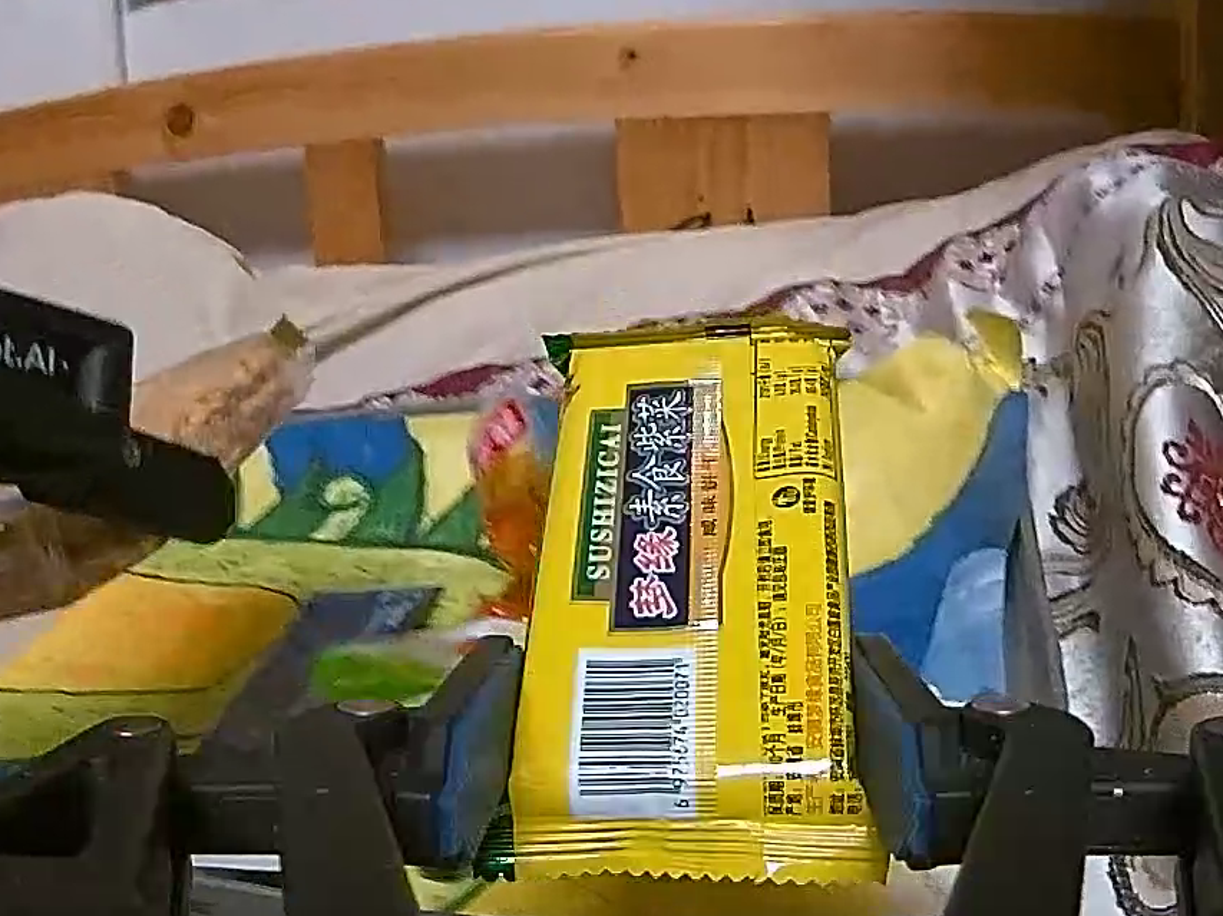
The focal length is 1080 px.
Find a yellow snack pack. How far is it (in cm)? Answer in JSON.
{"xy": [684, 738], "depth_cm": 13.3}
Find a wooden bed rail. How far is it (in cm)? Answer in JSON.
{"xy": [716, 111], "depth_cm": 57.9}
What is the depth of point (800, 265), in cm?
49.8
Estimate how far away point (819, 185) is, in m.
0.588
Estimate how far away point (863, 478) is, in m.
0.352
